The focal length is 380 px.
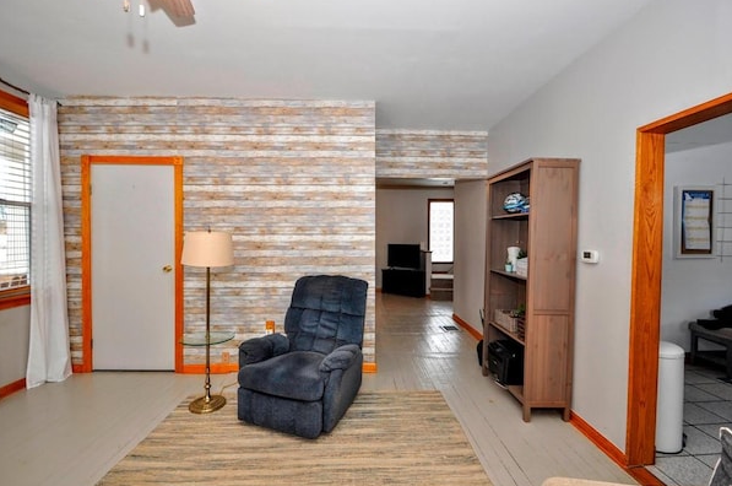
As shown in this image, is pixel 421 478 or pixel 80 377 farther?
pixel 80 377

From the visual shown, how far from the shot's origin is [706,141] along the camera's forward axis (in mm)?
4005

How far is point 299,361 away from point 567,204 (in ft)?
7.69

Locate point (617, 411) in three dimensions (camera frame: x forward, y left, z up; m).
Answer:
(2.38, -1.60, -1.07)

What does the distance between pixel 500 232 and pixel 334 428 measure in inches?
95.9

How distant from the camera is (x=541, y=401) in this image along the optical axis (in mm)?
2853

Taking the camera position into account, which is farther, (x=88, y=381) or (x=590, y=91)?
(x=88, y=381)

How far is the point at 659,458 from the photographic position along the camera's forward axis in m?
2.36

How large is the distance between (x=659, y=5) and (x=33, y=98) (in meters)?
4.93

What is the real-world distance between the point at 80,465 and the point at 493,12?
3.74m

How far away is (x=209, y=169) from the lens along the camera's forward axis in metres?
3.84

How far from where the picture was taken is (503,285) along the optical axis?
3798 millimetres

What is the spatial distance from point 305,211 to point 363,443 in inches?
87.2

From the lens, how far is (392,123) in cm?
463

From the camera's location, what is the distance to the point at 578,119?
9.44 feet

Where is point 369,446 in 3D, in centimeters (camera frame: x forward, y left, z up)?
(252, -3, -135)

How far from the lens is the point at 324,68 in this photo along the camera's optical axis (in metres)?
3.12

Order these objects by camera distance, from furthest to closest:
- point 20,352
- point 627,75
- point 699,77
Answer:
point 20,352
point 627,75
point 699,77

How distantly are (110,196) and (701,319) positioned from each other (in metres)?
6.42

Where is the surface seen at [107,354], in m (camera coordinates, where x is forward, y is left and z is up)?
(3.84, 2.60, -1.12)

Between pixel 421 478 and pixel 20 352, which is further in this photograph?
pixel 20 352

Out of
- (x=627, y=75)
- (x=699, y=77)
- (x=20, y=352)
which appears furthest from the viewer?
(x=20, y=352)

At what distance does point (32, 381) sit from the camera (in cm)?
349
